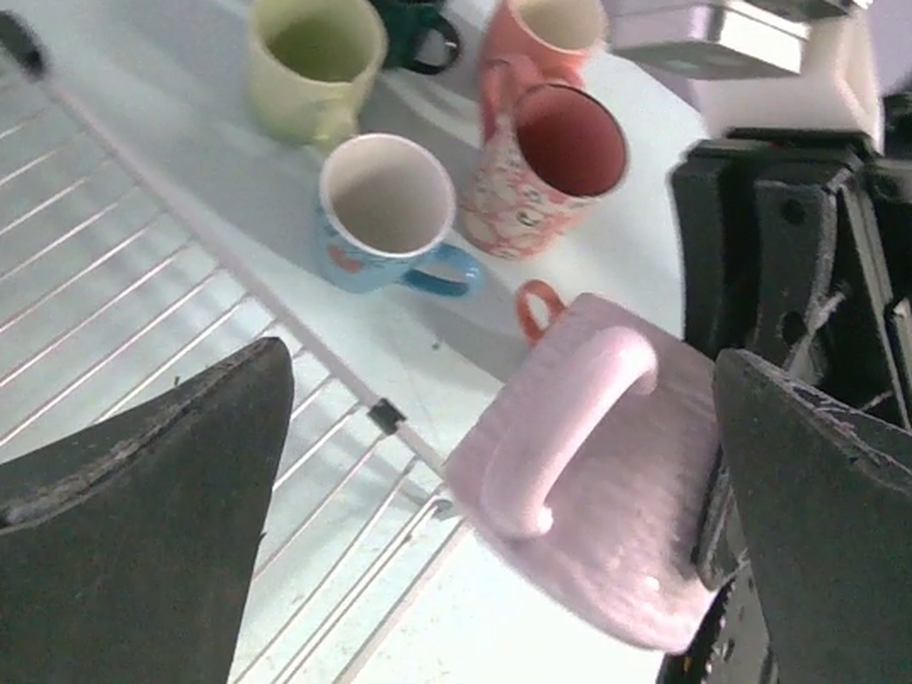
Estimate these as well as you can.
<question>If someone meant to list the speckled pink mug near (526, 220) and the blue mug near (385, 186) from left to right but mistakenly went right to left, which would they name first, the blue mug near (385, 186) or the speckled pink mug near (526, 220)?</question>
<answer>the speckled pink mug</answer>
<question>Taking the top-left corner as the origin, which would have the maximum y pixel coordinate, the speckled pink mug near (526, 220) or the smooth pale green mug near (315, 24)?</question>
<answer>the speckled pink mug</answer>
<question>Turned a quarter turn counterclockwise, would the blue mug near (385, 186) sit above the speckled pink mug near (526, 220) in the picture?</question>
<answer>no</answer>
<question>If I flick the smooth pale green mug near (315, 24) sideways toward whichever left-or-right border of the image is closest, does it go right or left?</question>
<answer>left</answer>
